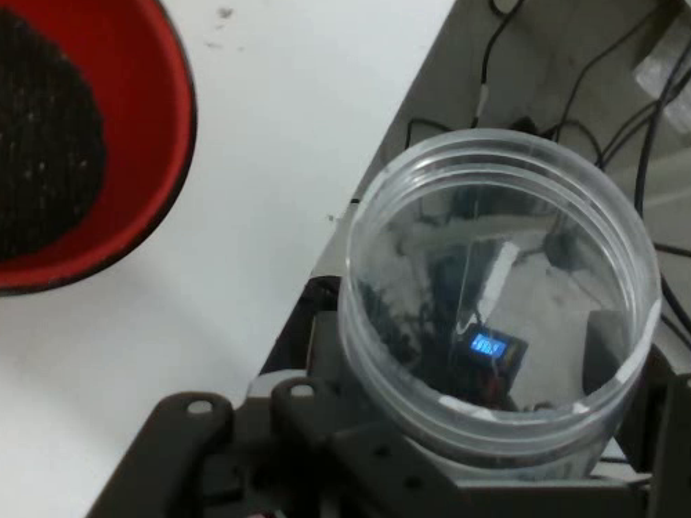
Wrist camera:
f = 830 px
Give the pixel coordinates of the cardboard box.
There isn't a cardboard box in this view.
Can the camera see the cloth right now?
Nope
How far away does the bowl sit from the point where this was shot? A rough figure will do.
The depth is 34cm.
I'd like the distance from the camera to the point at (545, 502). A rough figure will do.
Estimated at 12cm.
